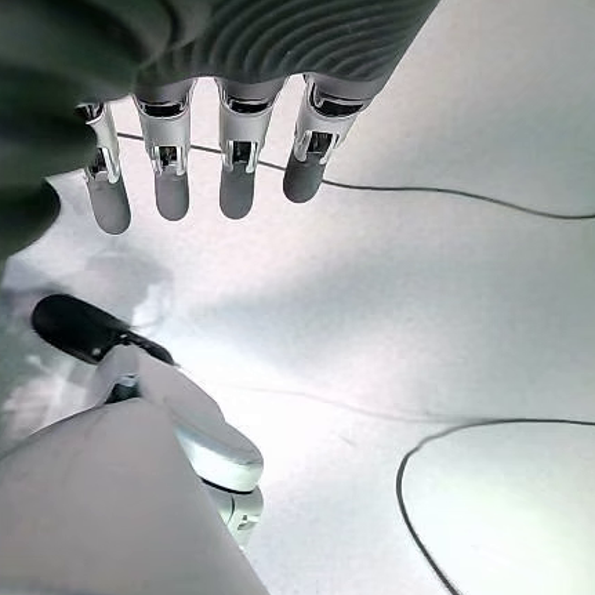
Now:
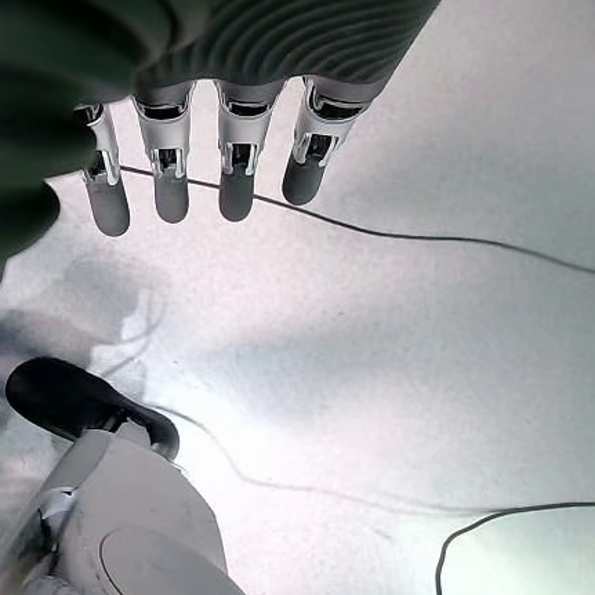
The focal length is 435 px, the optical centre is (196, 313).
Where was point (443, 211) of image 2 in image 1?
[409, 163]
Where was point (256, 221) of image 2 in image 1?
hidden
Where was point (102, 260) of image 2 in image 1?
hidden
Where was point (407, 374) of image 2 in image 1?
[374, 308]
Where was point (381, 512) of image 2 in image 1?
[349, 424]
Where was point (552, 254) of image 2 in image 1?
[510, 200]
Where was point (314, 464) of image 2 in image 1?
[290, 384]
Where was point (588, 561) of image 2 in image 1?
[536, 468]
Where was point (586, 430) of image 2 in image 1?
[535, 355]
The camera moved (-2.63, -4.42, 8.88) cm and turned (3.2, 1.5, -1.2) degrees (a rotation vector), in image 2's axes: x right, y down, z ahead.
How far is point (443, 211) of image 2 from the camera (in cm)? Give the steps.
Match in image 1: (409, 163)
Lens distortion: small
Corrected for the turn = (409, 163) rotated by (-3.2, -1.5, 1.2) degrees = (394, 196)
Parallax in x = 394 - 443 = -49 px
Pixels from centre = 394 - 196 = 198 px
Depth = (focal length * move right - pixels from centre * move ahead) / parallax = (435 * (-2.63) - 198 * 8.88) / (-49) = (-1144.05 - 1758.24) / (-49) = -2902.29 / (-49) = 59.2 cm
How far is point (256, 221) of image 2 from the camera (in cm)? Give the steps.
Match in image 1: hidden, so can't triangulate
Estimated depth: about 55.0 cm
